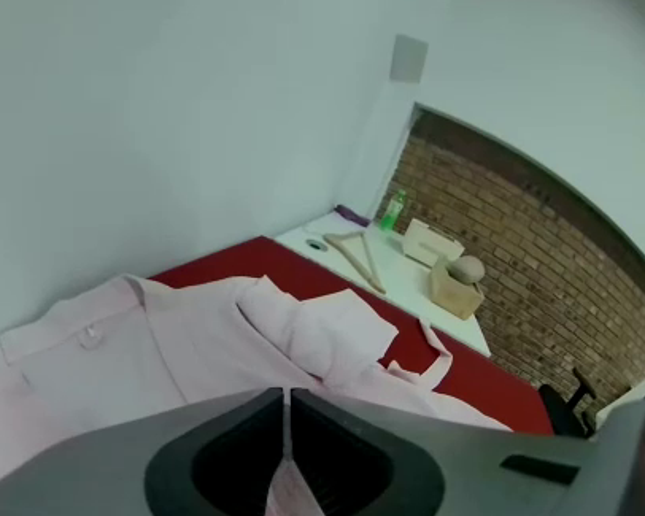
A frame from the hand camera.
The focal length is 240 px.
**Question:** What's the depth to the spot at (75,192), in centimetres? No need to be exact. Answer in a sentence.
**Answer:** In this image, the depth of the spot at (75,192) is roughly 16 cm.

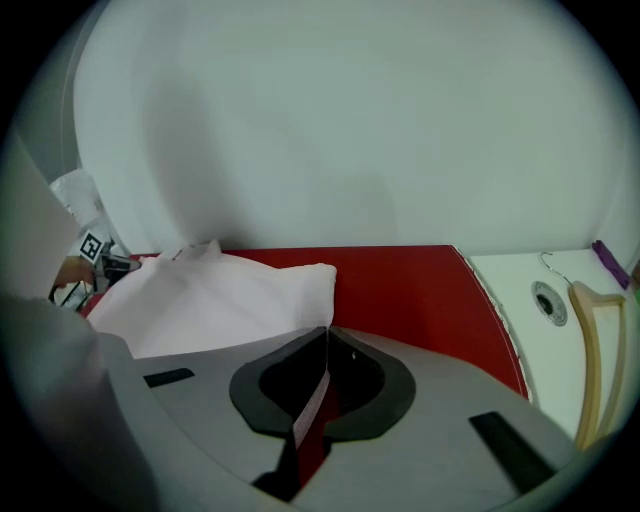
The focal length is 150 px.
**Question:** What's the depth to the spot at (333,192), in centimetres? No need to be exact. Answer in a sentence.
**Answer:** In this image, the depth of the spot at (333,192) is roughly 18 cm.

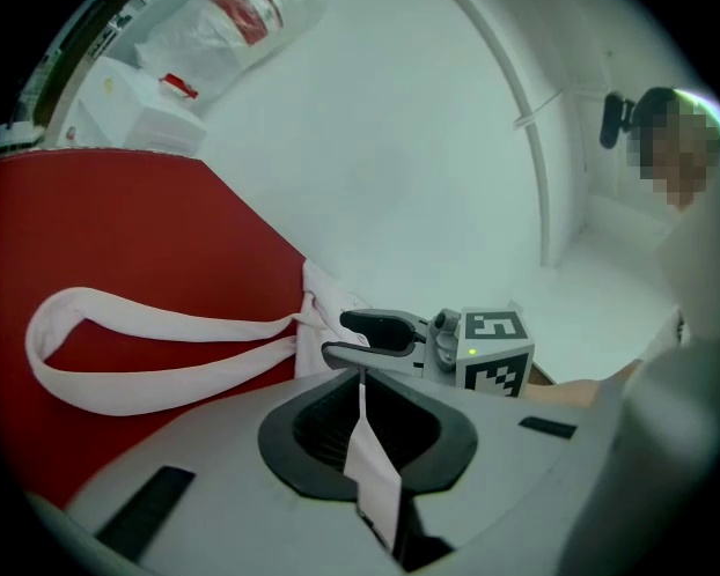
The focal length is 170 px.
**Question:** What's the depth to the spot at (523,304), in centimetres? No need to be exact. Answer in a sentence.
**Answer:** In this image, the depth of the spot at (523,304) is roughly 111 cm.

